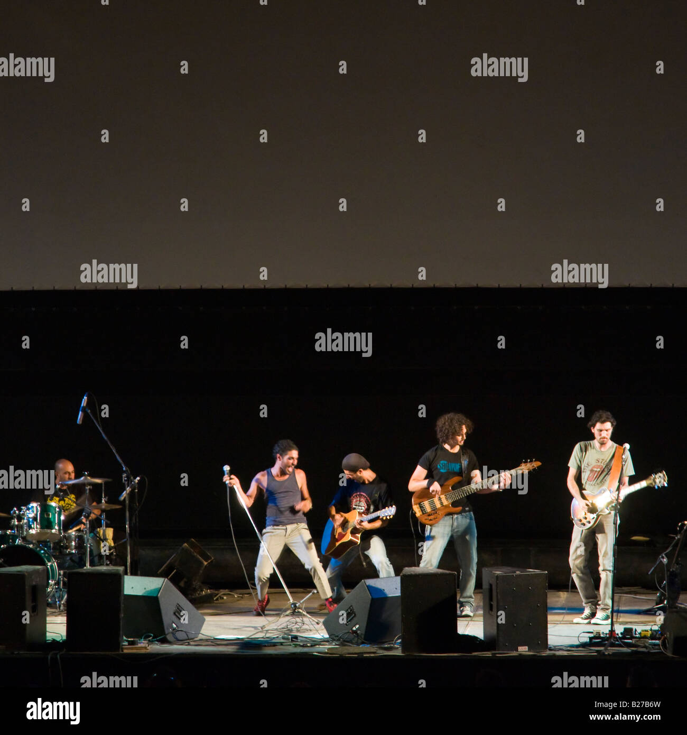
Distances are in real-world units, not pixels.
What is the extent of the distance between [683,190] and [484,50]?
9.20ft

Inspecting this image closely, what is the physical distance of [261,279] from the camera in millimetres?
10414

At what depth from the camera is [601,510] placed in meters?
7.67

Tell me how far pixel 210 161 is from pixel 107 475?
4164 mm

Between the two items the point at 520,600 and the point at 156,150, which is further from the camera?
the point at 156,150

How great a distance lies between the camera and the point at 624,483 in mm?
7441

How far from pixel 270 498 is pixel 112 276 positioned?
3.62m

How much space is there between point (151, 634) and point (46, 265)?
17.0 feet

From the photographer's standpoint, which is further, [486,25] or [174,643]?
[486,25]

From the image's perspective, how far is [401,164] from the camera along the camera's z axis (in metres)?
10.2

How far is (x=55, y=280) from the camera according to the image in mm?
10422

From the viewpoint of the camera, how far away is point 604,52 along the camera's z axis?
32.3ft

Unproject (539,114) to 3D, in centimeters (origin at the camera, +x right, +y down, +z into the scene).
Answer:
(228, -294, 1001)

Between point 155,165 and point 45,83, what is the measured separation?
161 centimetres

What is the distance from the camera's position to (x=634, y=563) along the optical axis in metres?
10.5

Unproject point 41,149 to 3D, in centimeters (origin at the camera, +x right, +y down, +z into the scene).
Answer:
(-360, -259, 1025)

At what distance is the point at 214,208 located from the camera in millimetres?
10281

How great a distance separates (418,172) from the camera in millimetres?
10219

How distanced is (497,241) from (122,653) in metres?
6.27

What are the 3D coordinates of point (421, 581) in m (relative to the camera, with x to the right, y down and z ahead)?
(0.59, 1.61, 6.49)

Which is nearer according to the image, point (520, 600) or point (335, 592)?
point (520, 600)
